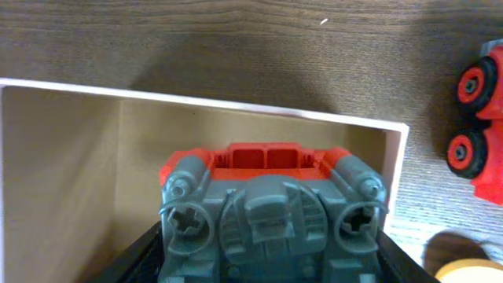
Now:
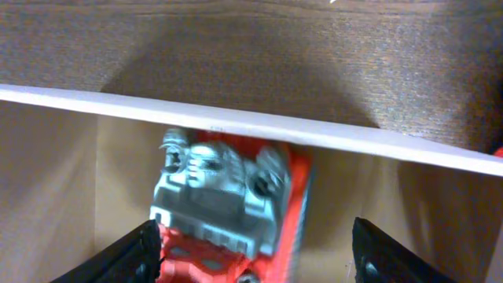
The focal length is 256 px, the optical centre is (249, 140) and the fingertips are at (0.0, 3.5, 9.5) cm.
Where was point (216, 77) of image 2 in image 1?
[228, 81]
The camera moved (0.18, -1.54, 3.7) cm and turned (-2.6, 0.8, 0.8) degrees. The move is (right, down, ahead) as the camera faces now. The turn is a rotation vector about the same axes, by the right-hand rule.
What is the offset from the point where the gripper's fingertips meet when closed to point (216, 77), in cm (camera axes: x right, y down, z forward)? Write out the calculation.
Match in image 1: (228, 81)
Lens distortion: small
Without the rotation = (228, 81) rotated by (2.6, -0.8, -0.8) degrees = (223, 69)
Shift in y = 69 − 77 = -8 px, too small to triangulate
Depth ≈ 16.0 cm
Right of the camera = (x − centre x) × depth / focal length = (216 − 249) × 16.0 / 256 = -2.1 cm
Down from the camera = (y − centre y) × depth / focal length = (77 − 140) × 16.0 / 256 = -3.9 cm
From the fingertips = (right, down, depth) − fingertips = (-2.1, -3.9, 16.0) − (0.0, 3.5, 9.5) = (-2.1, -7.4, 6.5) cm
Between the fingers? no
